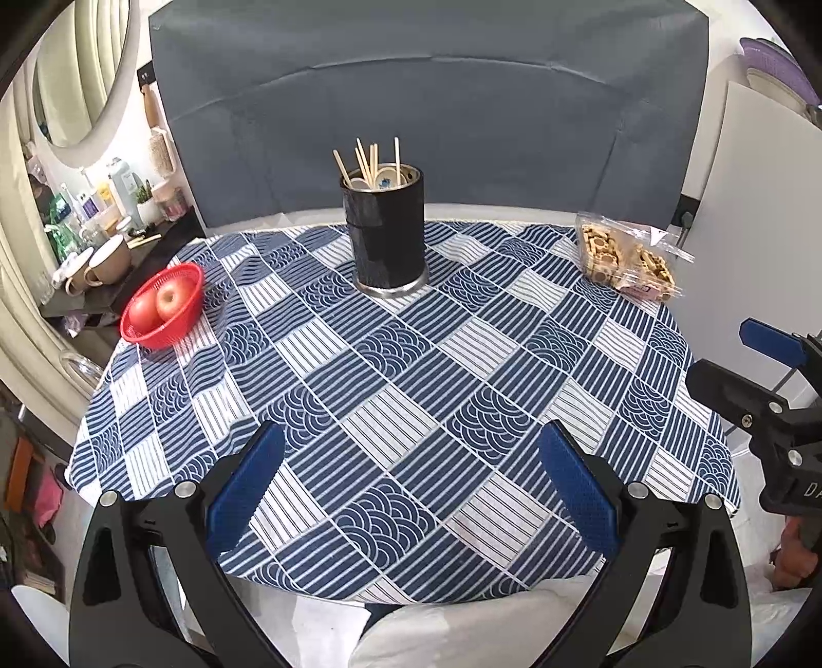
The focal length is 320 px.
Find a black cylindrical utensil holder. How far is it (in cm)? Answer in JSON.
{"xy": [386, 221], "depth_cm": 36.1}
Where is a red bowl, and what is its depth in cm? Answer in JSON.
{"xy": [172, 330], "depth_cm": 37.3}
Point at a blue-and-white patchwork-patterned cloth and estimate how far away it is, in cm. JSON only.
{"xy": [412, 488], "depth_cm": 27.5}
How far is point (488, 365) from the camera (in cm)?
36.4
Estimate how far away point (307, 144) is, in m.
0.513
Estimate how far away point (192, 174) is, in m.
0.543
